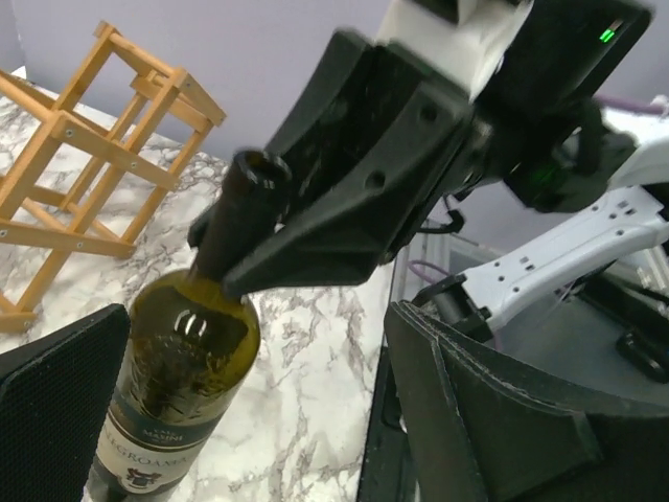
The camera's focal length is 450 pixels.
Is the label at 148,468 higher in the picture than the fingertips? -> no
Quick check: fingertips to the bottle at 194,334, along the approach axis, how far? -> 1.0 in
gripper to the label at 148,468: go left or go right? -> left
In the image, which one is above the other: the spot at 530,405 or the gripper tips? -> the gripper tips
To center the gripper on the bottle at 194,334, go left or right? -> left
